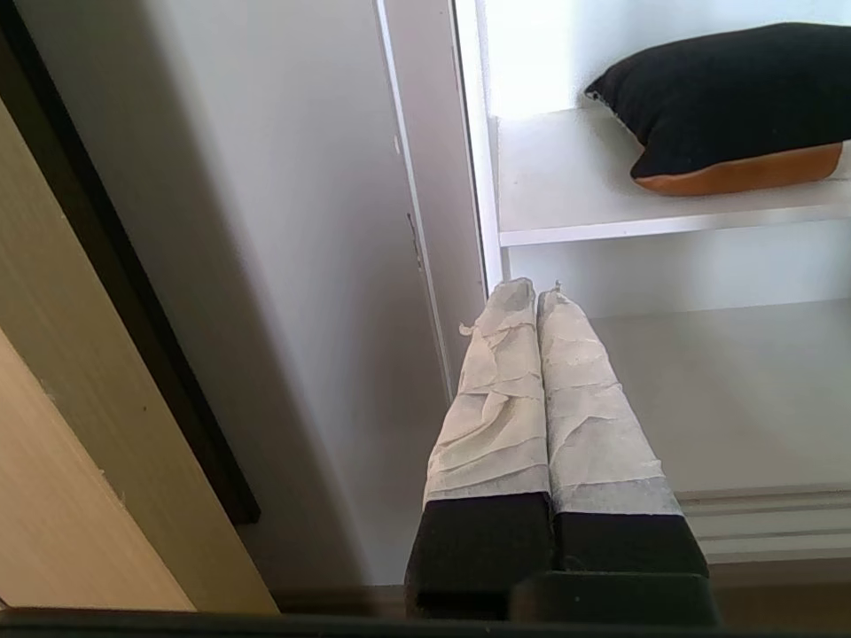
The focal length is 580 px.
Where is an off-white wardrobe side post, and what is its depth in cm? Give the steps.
Position in the image: (429, 221)
Edges: (417, 194), (472, 186)
Size in pixels = sqrt((472 - 417)^2 + (194 - 186)^2) = 56 px
True size: about 3.8 cm
Distance = focal length * true size / size in pixels = 580 * 3.8 / 56 = 39.4 cm
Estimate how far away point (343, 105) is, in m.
0.358
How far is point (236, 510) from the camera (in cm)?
62.4
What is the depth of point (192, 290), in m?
0.449
